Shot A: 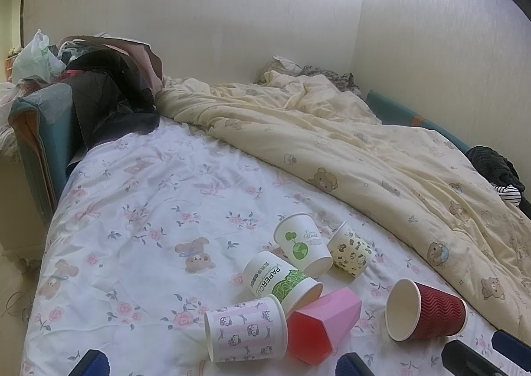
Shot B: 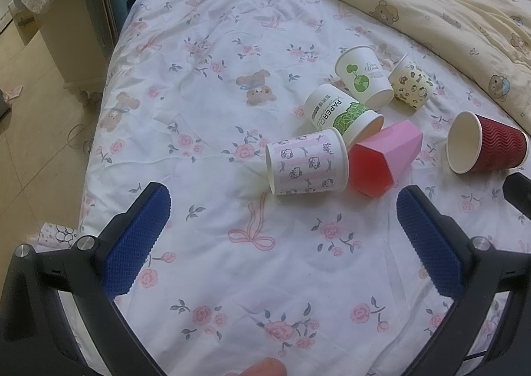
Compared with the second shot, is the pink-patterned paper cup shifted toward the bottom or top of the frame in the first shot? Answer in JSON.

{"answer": "bottom"}

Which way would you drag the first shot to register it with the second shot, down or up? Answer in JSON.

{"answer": "up"}

